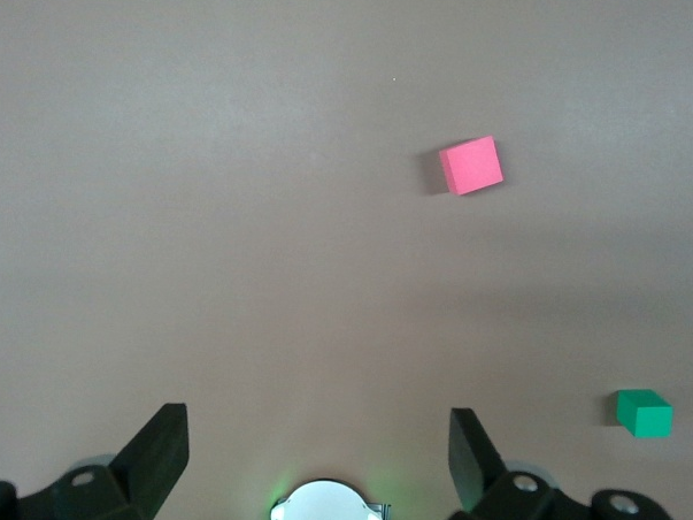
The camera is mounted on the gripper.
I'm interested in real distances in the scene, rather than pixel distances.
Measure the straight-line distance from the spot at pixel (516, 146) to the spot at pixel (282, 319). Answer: 42.0 centimeters.
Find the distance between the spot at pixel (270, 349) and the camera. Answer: 69.5 centimeters.
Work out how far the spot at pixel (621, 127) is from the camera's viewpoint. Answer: 59.8 centimeters.
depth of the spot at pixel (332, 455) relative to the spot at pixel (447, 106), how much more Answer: 12.6 centimeters.
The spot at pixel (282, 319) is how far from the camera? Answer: 68.4 centimeters.
